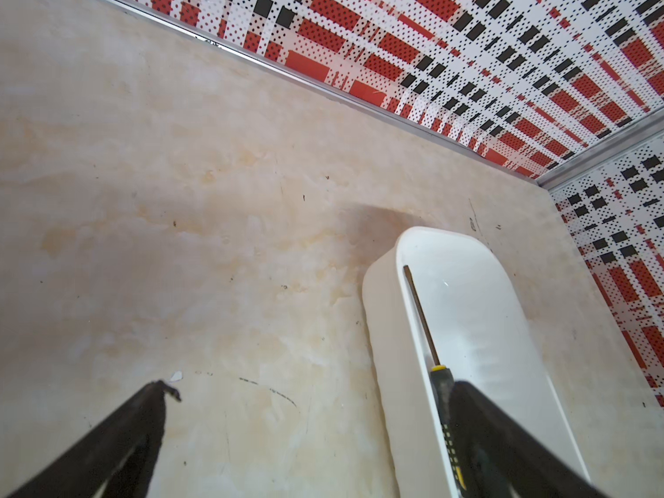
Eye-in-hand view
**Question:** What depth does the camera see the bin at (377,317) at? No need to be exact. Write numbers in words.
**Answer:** ten inches

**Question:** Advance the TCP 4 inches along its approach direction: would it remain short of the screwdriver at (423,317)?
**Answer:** yes

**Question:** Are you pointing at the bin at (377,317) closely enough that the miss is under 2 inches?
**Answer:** no

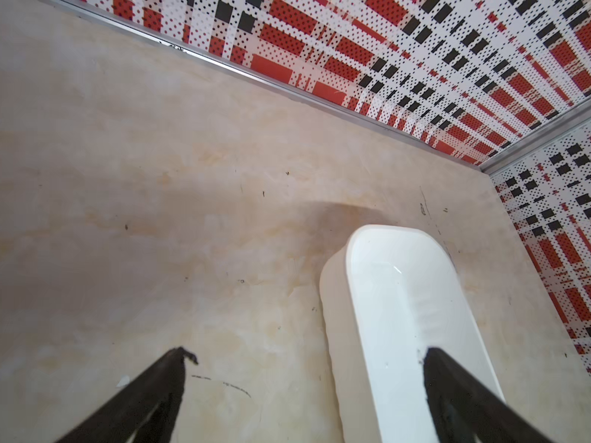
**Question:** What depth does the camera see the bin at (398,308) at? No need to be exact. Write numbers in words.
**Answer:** twelve inches

